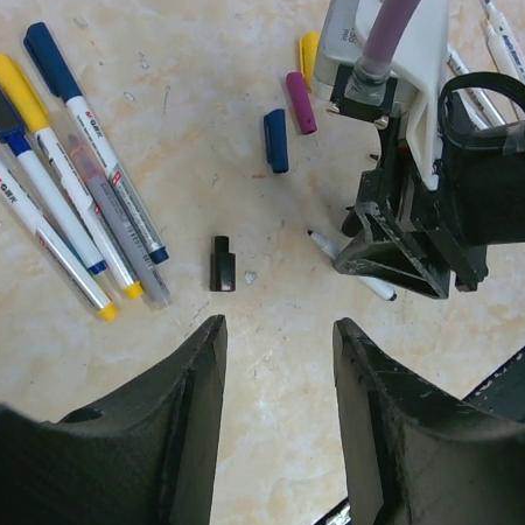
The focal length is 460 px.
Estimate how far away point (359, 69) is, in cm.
15.6
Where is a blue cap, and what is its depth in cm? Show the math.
Position in the image: (41, 46)
Edge pixels: (30, 27), (69, 98)
Apparent span = √((69 - 30)² + (98 - 27)²) = 81 px
Physical span ≈ 4.0 cm
Distance from the camera = focal length × physical span / apparent span = 460 × 4.0 / 81 = 22.7 cm
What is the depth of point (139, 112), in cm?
26.8
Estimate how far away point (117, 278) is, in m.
0.246
